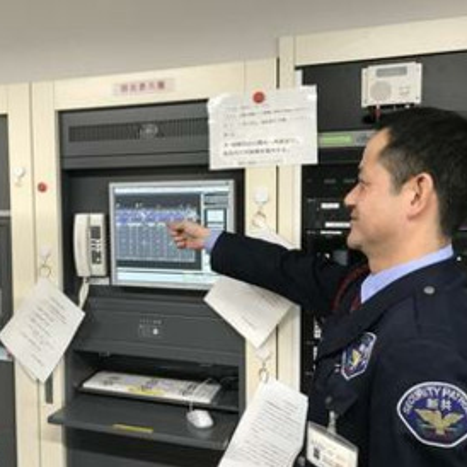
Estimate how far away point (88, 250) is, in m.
1.74
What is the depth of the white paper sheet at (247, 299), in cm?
155.3
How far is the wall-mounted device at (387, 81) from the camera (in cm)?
137.6
